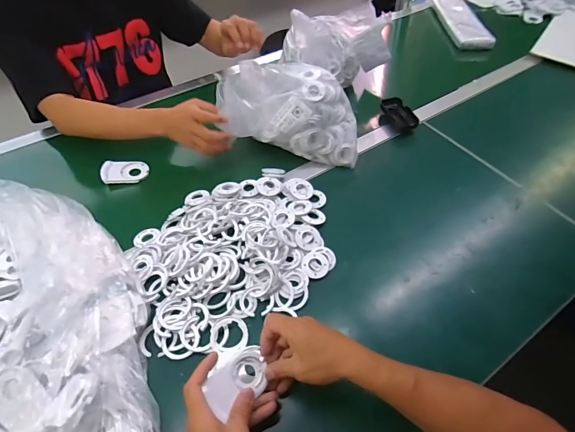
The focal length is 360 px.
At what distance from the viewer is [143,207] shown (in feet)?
4.024

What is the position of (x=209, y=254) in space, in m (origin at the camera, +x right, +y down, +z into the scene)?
(-0.121, 0.061, 0.581)

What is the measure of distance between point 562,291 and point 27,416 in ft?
2.506

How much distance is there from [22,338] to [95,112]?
1.478 ft

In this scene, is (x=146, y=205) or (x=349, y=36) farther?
(x=146, y=205)

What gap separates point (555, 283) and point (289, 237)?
0.444m

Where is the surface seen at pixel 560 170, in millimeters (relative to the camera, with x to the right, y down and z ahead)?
(609, -101, 766)

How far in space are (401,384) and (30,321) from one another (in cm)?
47.2

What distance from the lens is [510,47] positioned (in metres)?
1.016

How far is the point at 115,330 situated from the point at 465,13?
4.259 ft

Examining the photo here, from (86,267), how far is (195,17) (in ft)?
2.401

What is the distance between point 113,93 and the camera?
3.024ft

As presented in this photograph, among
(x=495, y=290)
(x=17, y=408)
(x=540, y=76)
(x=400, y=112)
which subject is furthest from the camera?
(x=540, y=76)

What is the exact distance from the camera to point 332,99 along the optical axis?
70.9 centimetres

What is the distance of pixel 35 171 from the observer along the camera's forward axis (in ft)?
3.565

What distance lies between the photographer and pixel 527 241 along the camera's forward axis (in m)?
0.601

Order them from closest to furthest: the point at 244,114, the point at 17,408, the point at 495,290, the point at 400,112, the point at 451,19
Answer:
the point at 17,408 → the point at 495,290 → the point at 244,114 → the point at 400,112 → the point at 451,19

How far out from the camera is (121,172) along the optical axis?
0.752 metres

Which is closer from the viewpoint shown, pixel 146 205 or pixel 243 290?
pixel 243 290

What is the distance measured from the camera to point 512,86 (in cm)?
104.9

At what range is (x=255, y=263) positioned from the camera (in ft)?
1.914

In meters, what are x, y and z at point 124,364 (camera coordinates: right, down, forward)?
(-0.202, 0.184, 0.468)
